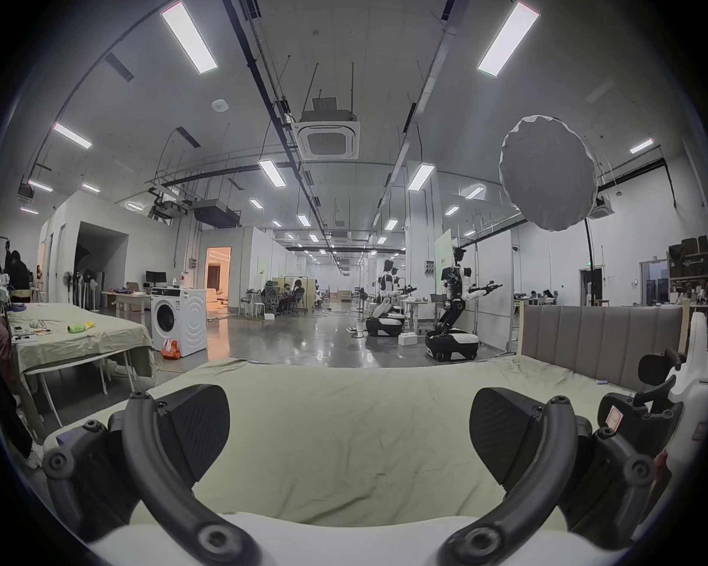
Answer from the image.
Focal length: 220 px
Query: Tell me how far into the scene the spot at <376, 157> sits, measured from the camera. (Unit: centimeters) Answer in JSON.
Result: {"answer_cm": 633.8}
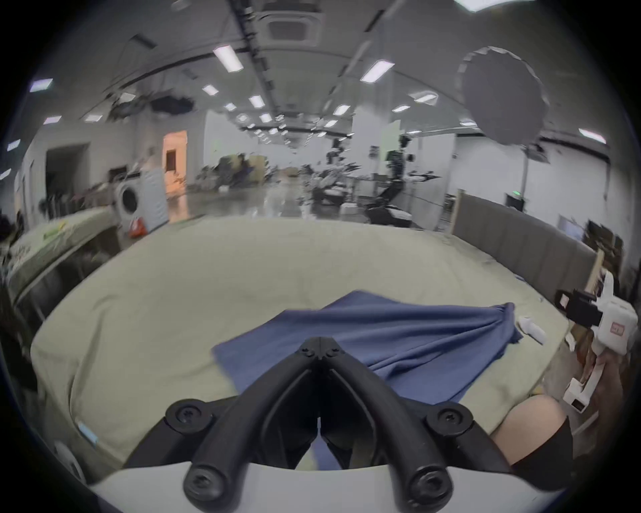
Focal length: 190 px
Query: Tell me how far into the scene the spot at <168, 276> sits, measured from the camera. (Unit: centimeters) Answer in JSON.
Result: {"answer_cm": 44.1}
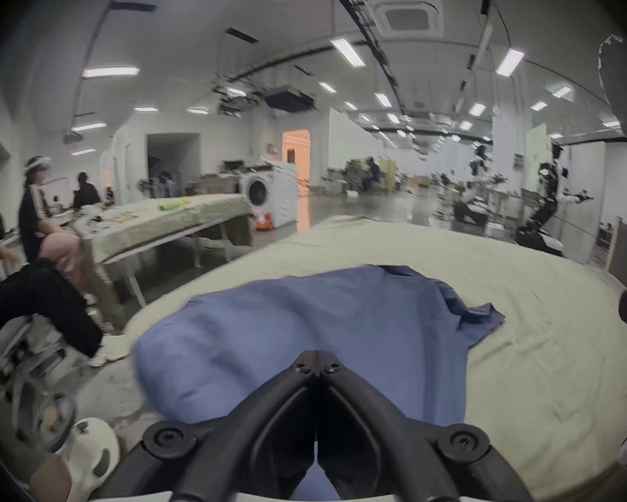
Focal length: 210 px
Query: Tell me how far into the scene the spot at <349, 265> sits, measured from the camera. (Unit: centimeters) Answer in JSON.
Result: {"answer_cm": 57.3}
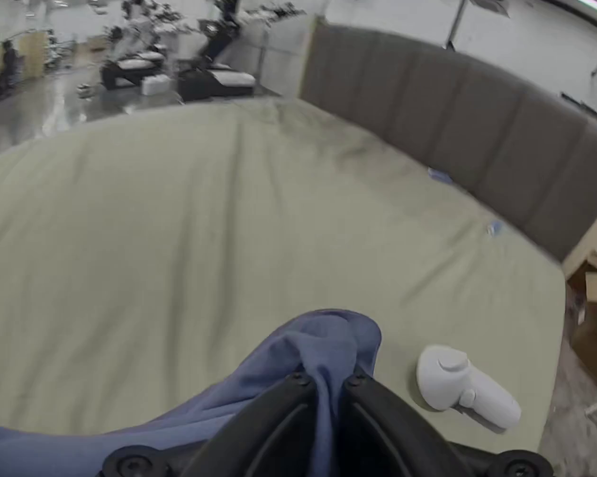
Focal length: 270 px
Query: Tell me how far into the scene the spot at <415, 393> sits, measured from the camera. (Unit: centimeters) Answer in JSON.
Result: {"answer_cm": 21.5}
